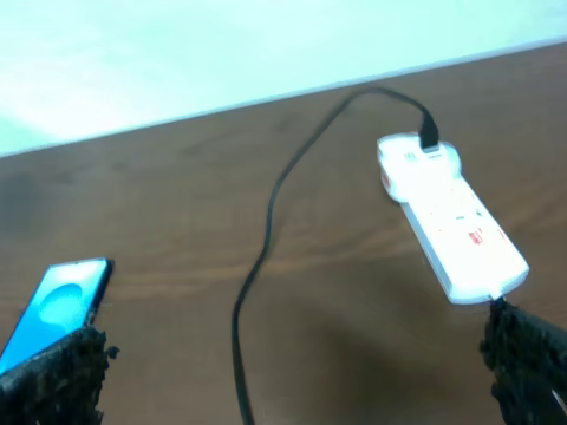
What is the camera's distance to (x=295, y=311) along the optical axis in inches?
12.77

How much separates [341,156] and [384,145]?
0.208 ft

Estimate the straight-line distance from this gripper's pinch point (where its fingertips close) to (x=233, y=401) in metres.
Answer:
0.213

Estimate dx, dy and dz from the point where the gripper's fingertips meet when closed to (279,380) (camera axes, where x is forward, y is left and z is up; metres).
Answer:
(0.189, 0.002, -0.091)

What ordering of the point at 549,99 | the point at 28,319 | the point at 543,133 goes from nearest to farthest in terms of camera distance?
the point at 28,319
the point at 543,133
the point at 549,99

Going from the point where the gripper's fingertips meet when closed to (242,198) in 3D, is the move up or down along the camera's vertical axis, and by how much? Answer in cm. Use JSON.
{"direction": "up", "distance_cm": 5.0}

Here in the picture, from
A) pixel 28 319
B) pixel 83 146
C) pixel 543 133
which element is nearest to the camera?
pixel 28 319

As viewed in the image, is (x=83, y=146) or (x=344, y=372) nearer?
(x=344, y=372)

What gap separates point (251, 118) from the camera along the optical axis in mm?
575

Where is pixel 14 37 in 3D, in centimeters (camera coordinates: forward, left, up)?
(51.9, 37.2, 24.3)

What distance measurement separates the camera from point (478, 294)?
11.64 inches

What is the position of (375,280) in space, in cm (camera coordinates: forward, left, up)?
(33.4, -8.0, -5.9)

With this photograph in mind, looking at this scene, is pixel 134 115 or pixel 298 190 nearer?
pixel 298 190

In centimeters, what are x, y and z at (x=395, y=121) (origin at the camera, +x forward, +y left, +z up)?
(50.8, -14.8, 12.1)

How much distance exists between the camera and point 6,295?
0.390m

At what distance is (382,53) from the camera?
1.874ft

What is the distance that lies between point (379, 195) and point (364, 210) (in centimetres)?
2.8

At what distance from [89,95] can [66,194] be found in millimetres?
172

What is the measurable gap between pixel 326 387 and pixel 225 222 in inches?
8.13

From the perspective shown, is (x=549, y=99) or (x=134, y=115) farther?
(x=134, y=115)

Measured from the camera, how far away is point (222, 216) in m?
0.425

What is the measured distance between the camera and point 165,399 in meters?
0.287

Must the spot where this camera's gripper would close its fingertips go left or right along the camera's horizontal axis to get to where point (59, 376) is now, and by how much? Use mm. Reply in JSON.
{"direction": "left", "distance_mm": 46}

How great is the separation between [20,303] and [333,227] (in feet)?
1.064

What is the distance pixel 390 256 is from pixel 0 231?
0.467 meters

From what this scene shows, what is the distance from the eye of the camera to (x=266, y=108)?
59.2 centimetres

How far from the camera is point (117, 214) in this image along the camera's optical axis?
45.9cm
